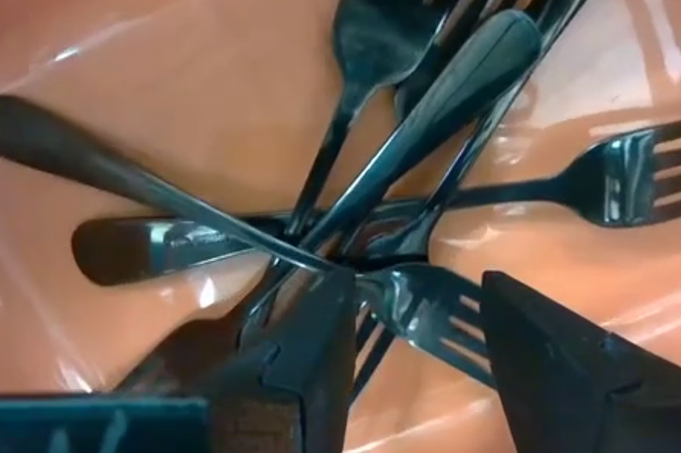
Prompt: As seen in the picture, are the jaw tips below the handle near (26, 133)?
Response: Yes.

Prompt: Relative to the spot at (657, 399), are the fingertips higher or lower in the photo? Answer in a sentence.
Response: In the photo, the fingertips appear higher than the spot at (657, 399).

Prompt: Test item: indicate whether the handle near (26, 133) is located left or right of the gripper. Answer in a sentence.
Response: In the photo, the handle near (26, 133) is found to the left of the gripper.

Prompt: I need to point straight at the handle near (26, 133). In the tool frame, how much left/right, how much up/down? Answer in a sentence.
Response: Aligning the claw with the handle near (26, 133) in the end effector's frame takes 10.6 cm left and 2.8 cm up.

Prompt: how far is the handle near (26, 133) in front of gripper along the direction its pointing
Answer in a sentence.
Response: The forward offset of the handle near (26, 133) from the gripper's fingertips along the gripper's axis is 3.6 cm.

